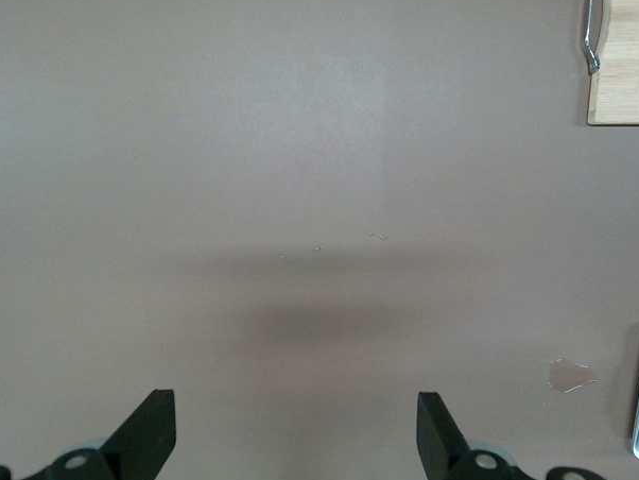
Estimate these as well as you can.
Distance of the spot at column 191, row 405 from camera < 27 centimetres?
No.
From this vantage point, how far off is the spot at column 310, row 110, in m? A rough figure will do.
0.51 metres.
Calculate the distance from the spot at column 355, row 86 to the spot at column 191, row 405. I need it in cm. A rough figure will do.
49 centimetres.
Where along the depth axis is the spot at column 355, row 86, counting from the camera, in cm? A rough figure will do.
51 centimetres.
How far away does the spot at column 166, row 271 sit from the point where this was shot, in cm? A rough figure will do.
55 centimetres.
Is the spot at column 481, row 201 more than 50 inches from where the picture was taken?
No.
